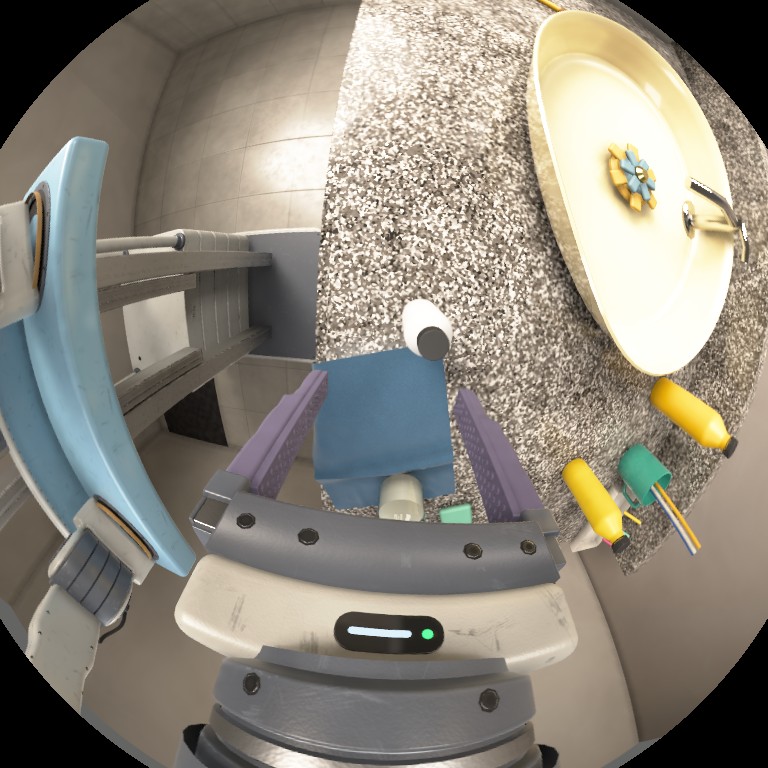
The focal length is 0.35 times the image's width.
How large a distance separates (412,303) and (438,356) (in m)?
0.14

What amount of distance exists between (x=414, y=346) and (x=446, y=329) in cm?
3.8

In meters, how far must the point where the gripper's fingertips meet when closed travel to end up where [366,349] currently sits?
0.26

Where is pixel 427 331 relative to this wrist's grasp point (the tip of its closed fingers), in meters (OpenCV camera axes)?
(0.034, -0.053, 0.073)

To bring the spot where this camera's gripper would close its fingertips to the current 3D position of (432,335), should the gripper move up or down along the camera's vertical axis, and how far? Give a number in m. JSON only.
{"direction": "up", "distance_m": 0.049}

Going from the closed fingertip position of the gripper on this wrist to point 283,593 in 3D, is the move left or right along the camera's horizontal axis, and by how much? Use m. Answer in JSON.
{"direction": "left", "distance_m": 0.024}

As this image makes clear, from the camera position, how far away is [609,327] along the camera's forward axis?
258 millimetres

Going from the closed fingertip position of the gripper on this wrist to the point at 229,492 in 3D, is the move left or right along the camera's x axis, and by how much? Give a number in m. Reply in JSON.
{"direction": "left", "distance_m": 0.050}

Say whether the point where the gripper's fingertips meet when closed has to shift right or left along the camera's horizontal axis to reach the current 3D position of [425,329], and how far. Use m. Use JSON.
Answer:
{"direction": "right", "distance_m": 0.034}

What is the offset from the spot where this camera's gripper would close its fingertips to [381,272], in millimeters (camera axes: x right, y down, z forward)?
(-9, -165, 200)

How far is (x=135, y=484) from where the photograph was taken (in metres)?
0.19

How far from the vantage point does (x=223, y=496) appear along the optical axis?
6.3cm

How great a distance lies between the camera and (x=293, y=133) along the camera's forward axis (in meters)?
0.86

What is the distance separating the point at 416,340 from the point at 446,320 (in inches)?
1.72

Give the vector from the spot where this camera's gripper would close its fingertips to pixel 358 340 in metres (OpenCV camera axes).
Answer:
(-0.044, -0.072, 0.243)

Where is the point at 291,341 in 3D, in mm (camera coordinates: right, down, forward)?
(-383, -176, 1070)

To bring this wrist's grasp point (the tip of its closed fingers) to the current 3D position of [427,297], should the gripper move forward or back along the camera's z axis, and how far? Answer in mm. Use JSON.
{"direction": "forward", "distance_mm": 212}

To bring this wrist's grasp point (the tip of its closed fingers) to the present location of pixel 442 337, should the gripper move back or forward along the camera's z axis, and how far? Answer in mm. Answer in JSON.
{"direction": "forward", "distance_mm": 74}

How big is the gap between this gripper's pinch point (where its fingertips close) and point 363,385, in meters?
0.28

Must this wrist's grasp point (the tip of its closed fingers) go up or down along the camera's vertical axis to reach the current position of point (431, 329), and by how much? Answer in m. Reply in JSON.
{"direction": "up", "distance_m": 0.055}
